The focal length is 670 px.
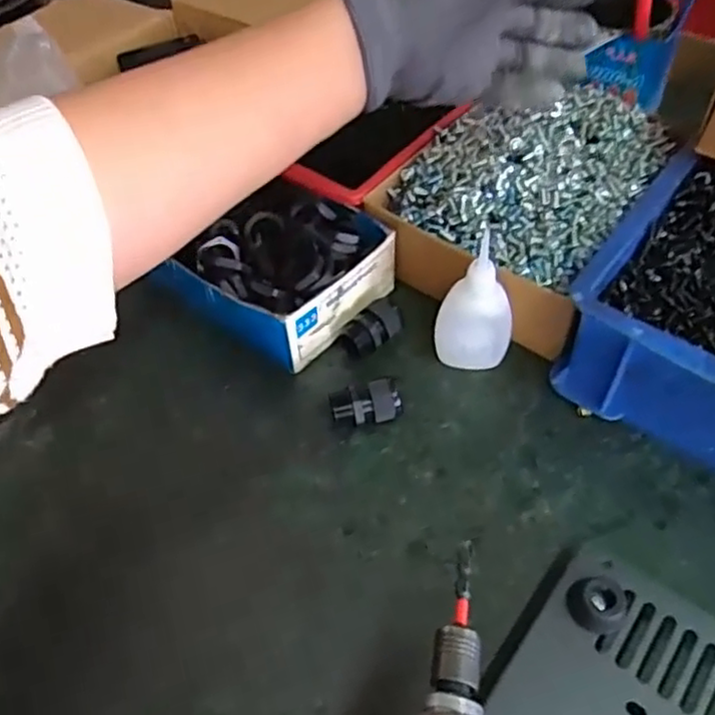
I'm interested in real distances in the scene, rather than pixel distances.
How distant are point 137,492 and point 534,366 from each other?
0.252m

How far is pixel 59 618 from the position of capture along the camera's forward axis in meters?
0.337

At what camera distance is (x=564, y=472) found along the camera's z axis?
38.0 centimetres

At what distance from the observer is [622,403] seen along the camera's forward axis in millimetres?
385

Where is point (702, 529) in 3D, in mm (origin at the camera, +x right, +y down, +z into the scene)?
(183, 91, 357)

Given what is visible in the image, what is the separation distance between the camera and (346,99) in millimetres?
322

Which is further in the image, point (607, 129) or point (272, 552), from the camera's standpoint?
point (607, 129)

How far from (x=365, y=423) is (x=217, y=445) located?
89 millimetres

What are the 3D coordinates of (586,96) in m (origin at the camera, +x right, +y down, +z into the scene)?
(0.171, -0.195, 0.502)

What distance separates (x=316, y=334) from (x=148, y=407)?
113mm

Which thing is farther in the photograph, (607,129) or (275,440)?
(607,129)

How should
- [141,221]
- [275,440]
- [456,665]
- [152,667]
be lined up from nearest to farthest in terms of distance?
[456,665] < [141,221] < [152,667] < [275,440]

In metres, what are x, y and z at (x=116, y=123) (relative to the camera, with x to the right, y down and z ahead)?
(-0.101, -0.098, 0.281)

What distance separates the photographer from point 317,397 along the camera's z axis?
42.0 cm

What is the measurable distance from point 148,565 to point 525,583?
0.643 ft

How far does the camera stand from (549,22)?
390 millimetres

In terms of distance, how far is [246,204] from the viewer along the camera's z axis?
452 mm

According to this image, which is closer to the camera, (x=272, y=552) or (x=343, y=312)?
(x=272, y=552)

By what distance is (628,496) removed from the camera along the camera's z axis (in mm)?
370

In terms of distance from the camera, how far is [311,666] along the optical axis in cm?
32.2

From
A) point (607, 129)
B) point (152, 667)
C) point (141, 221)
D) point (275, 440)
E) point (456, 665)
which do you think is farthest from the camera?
point (607, 129)

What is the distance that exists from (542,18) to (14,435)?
39.6cm

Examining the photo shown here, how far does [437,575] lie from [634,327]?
16.0cm
